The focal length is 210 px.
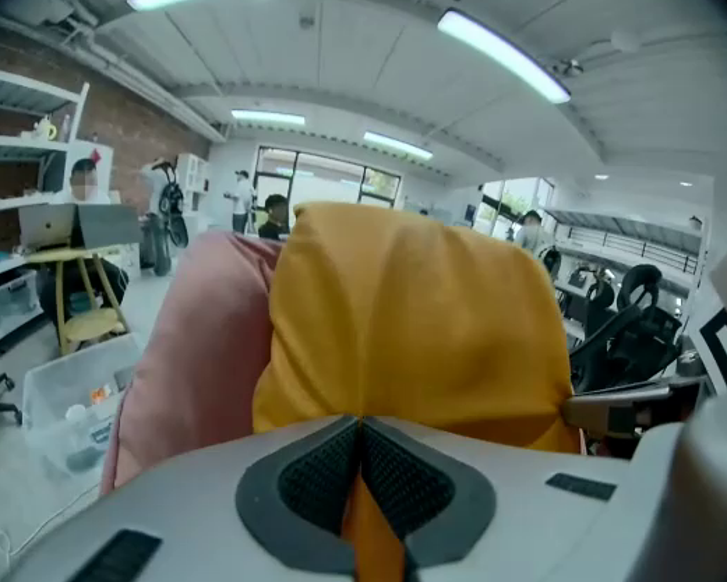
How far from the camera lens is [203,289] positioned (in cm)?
19.7

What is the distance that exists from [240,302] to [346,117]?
3957 mm

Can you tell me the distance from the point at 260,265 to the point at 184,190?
440.6cm

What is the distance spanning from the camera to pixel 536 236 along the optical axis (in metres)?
1.63

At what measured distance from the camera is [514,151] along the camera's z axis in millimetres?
2709

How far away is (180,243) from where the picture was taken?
7.149 feet

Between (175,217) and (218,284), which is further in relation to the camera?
(175,217)

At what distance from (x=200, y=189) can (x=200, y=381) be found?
4956 mm

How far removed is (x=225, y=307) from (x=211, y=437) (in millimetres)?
138

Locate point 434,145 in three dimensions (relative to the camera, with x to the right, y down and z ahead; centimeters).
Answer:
(124.2, -256.1, 327.1)

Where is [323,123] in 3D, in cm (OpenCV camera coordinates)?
(-71.1, -309.7, 333.9)

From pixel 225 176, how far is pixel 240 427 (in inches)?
207.18

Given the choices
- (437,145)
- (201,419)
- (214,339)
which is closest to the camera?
(201,419)

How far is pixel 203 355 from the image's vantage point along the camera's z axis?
0.565 feet

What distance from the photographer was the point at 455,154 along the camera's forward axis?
10.893 feet

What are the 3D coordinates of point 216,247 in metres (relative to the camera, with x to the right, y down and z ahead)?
(-0.185, -0.059, 0.235)

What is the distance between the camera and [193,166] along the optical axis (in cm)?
291.9

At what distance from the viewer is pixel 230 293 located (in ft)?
0.72

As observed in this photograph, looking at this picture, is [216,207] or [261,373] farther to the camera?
[216,207]

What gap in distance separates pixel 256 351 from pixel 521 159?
4.50m

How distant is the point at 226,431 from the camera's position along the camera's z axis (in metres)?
0.16

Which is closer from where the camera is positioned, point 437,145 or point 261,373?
point 261,373

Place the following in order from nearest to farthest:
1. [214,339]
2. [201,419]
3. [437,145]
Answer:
1. [201,419]
2. [214,339]
3. [437,145]
